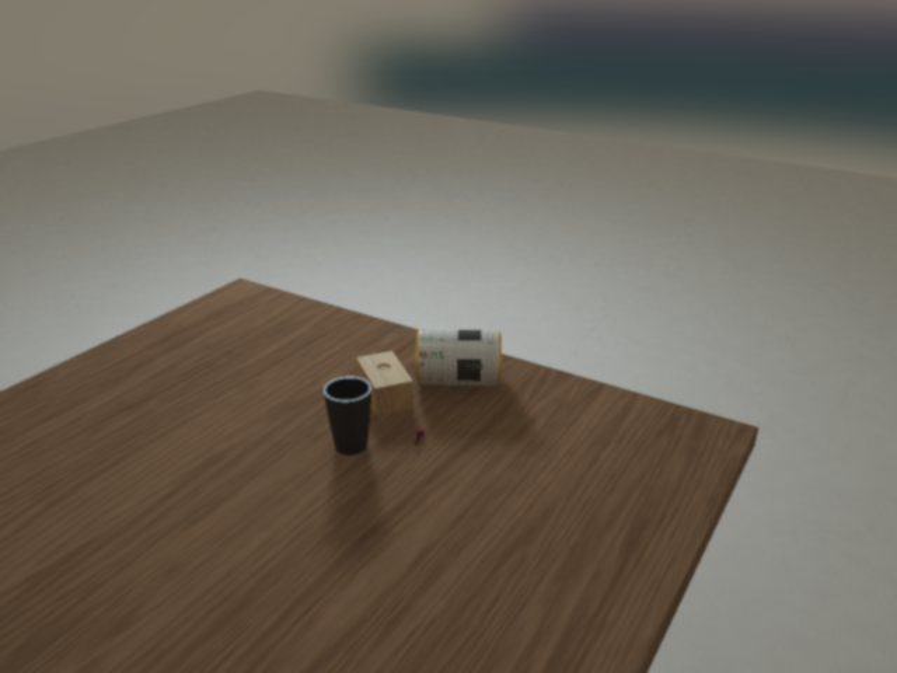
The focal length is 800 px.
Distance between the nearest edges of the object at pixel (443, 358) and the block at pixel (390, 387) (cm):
1.5
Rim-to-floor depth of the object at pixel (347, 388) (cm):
7.1
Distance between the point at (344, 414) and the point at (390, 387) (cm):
10.9
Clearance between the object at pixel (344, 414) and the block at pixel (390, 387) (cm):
4.3
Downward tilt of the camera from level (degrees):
28
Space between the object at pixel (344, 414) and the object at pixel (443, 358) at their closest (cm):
11.1
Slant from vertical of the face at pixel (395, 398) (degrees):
0
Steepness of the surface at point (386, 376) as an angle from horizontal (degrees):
3
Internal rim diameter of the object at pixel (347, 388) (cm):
5.0
